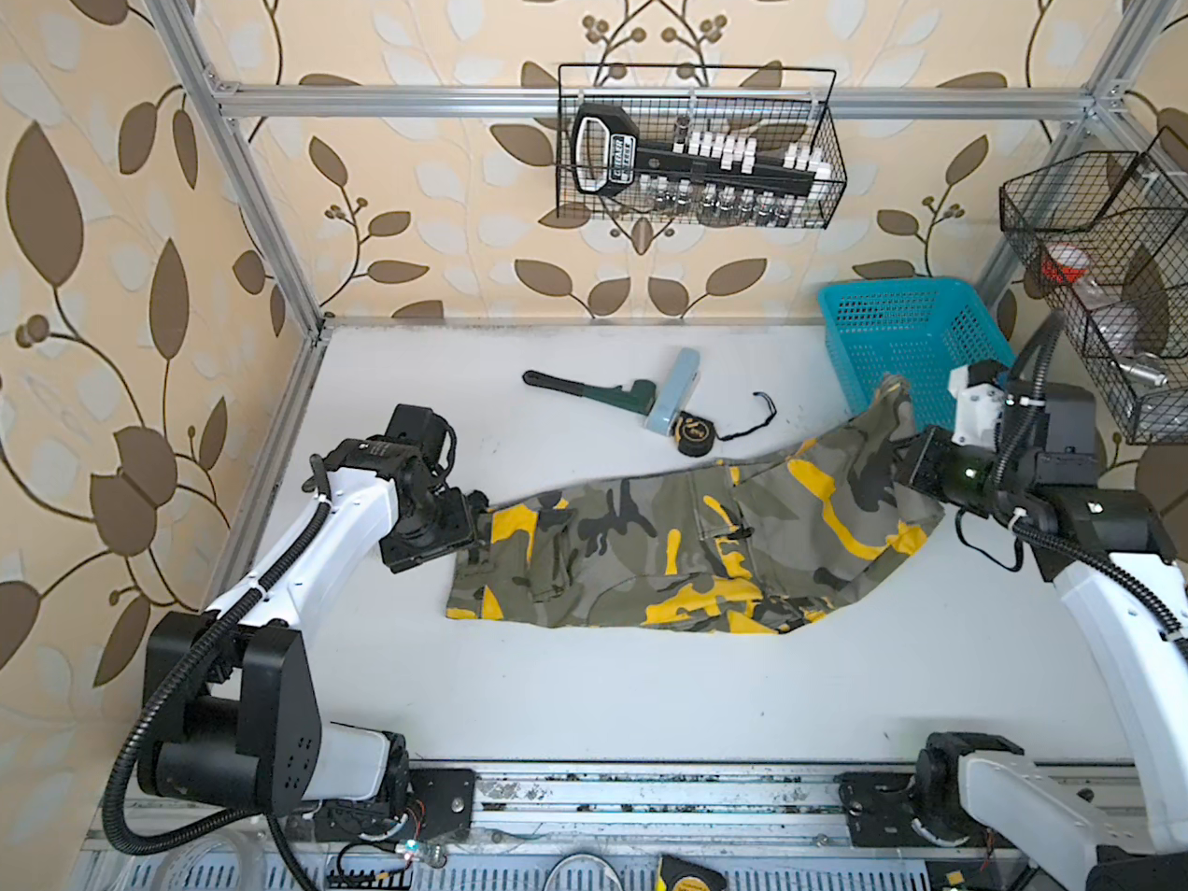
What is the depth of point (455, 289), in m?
1.214
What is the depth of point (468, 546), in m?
0.784
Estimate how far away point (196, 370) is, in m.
0.939
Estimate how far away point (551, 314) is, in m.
1.263
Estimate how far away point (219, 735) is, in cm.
43.9
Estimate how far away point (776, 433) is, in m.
1.091
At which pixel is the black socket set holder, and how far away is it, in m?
(608, 156), 0.866 m
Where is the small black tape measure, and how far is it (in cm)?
(693, 435), 103.9 cm
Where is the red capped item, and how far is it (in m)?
(1067, 263), 0.821 m
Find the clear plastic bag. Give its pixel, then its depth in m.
(1115, 327), 0.815 m
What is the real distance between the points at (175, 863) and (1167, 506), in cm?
118.5
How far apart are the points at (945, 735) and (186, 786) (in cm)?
66.7
